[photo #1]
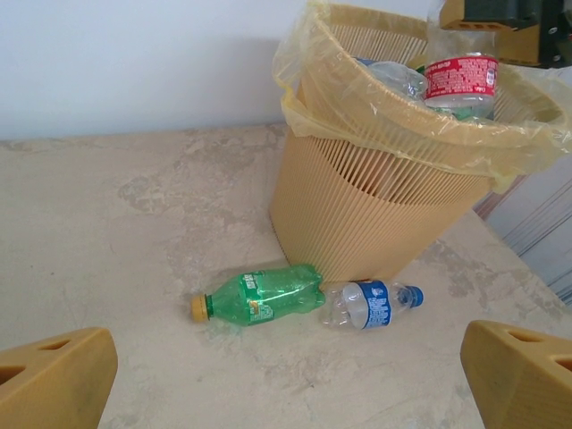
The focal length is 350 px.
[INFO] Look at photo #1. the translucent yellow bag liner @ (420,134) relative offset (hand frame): Right by 11 cm / up by 1 cm / forward by 21 cm.
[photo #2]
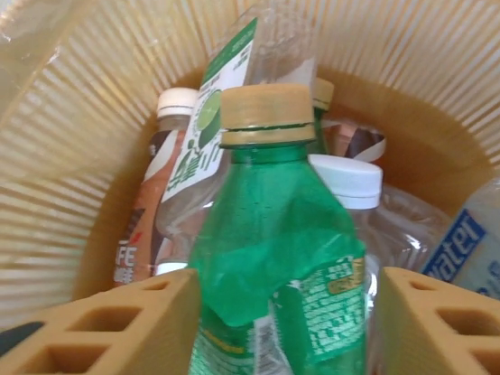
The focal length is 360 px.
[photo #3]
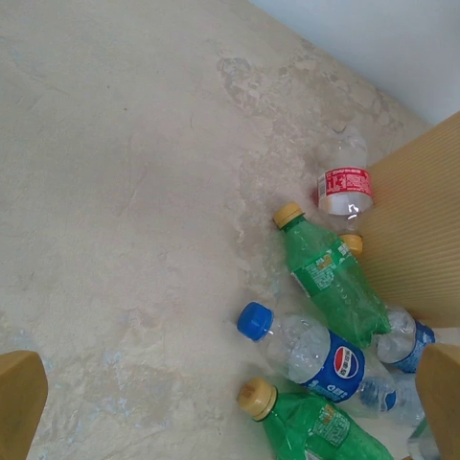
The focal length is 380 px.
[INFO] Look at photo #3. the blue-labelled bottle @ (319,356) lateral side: Right.
